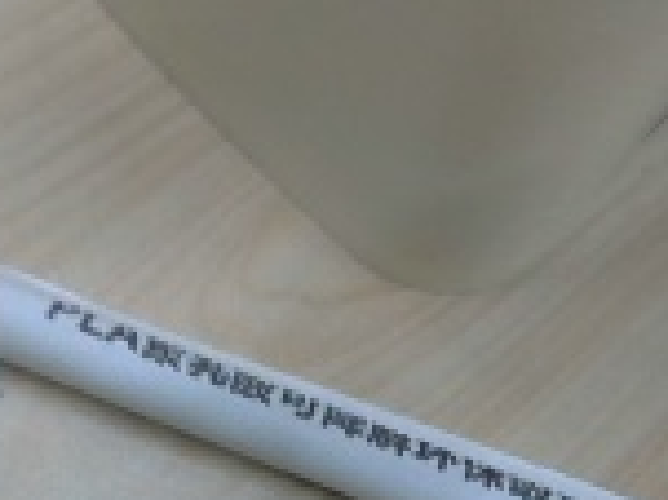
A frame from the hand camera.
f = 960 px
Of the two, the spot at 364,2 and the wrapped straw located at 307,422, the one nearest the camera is the spot at 364,2.
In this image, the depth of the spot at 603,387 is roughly 19.2 centimeters.
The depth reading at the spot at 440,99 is 14.7 centimeters.
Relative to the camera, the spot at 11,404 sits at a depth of 17.1 centimeters.
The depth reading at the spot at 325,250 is 19.7 centimeters.
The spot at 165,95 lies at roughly 21.0 centimeters from the camera.
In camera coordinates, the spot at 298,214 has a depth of 20.0 centimeters.
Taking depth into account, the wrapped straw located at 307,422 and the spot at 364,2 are 7.3 centimeters apart.
